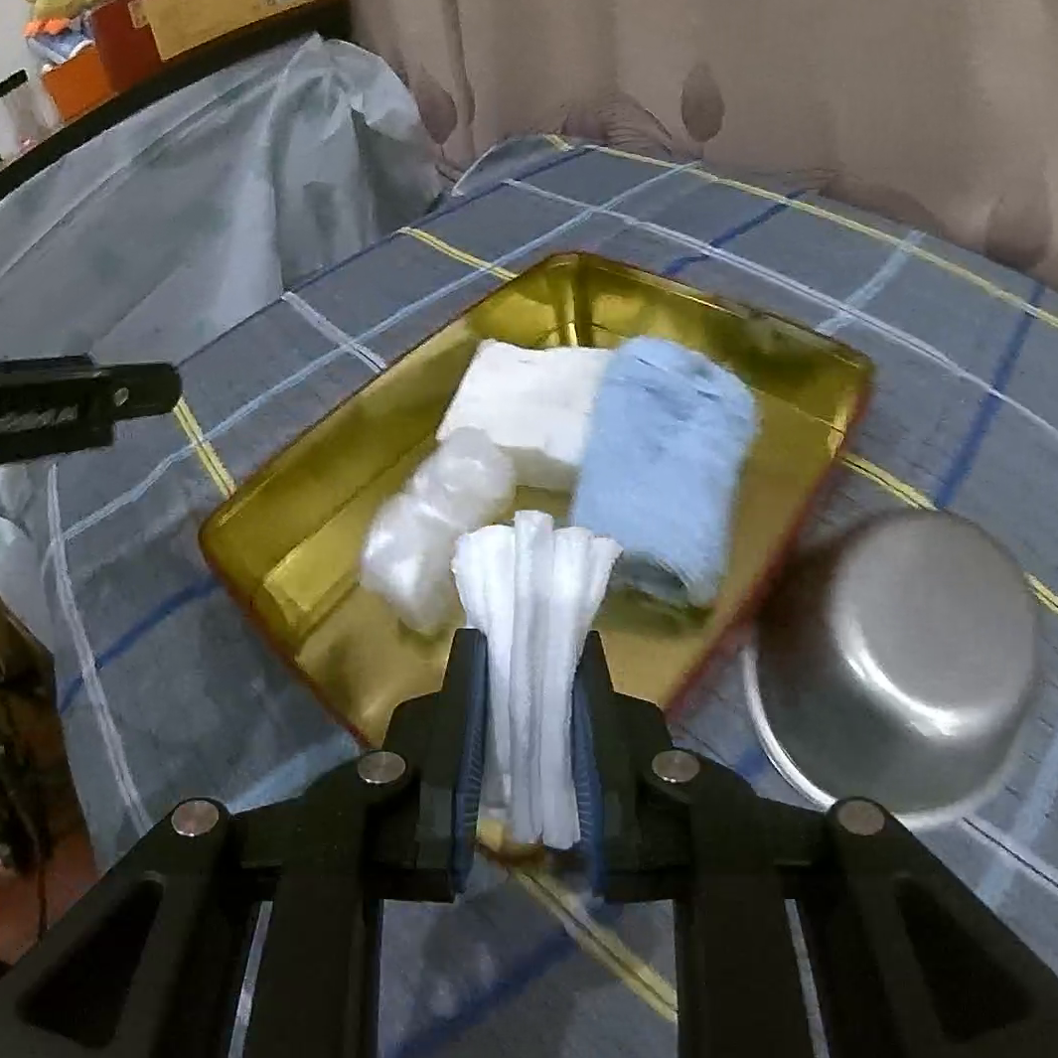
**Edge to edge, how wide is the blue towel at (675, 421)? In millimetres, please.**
That'd be about 60 millimetres.

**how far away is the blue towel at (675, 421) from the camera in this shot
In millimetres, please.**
It's 240 millimetres away.

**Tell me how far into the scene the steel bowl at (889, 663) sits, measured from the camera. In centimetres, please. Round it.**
Maybe 16 centimetres.

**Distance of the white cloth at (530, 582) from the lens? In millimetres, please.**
Depth: 116 millimetres.

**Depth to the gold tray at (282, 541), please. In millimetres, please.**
Approximately 252 millimetres.

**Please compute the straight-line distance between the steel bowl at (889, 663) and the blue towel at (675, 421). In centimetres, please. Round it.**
My estimate is 13 centimetres.

